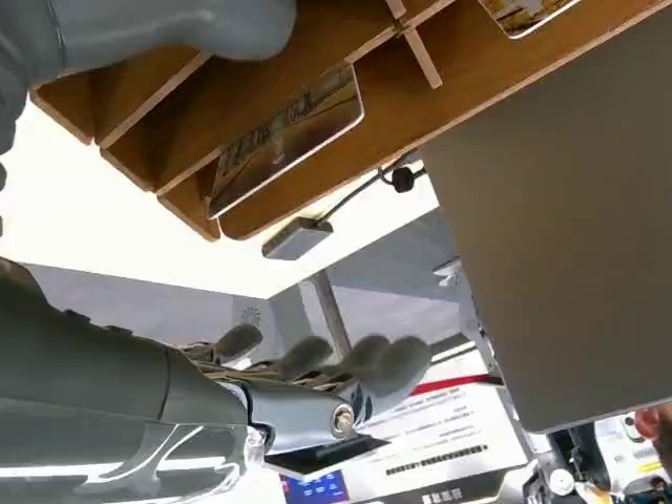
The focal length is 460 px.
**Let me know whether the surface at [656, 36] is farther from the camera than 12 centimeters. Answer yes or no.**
Yes.

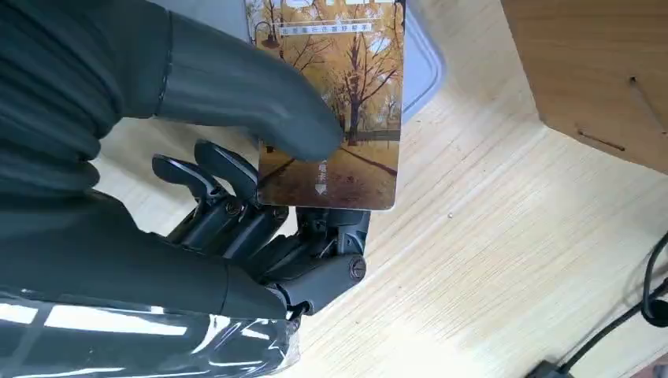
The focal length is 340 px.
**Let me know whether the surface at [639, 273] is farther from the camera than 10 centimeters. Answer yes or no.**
Yes.

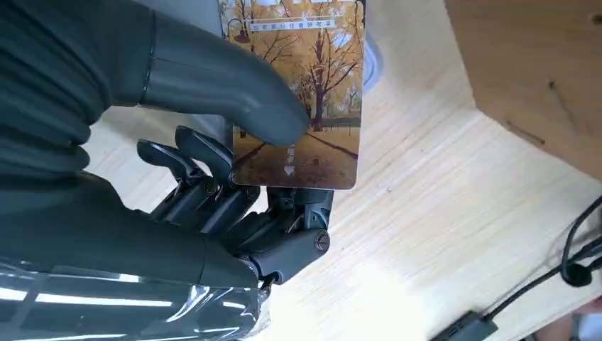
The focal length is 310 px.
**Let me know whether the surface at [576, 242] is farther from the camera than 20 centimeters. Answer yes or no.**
Yes.

